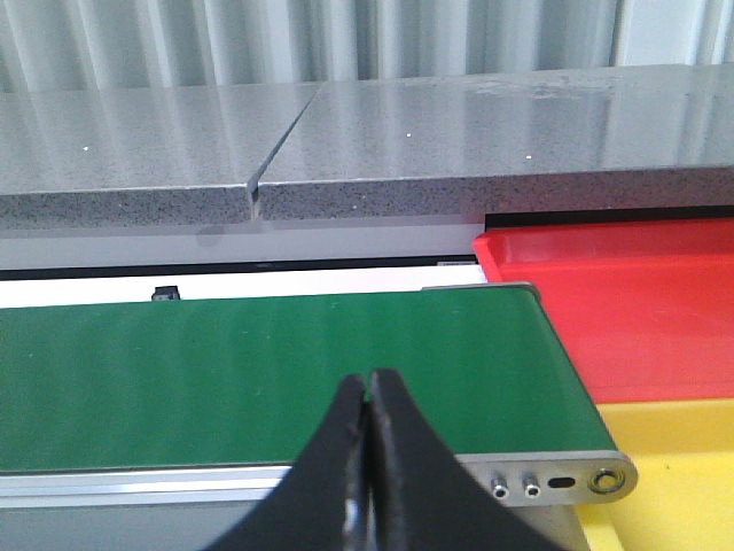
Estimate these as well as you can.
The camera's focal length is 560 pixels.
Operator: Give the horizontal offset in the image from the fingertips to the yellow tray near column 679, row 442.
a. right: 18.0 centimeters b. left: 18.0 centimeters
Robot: a
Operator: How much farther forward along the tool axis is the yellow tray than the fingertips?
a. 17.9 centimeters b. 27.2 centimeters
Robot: a
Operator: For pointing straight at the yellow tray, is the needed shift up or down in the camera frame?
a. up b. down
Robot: b
